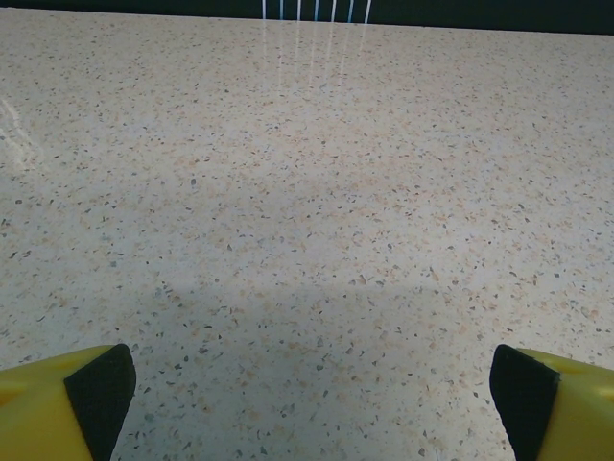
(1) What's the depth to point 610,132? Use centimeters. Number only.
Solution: 30.4
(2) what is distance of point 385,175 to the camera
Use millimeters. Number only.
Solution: 251
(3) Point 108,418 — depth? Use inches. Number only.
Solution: 3.3
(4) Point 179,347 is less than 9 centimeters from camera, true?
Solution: no
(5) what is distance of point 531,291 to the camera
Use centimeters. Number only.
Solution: 20.1
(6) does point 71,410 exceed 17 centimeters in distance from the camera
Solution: no
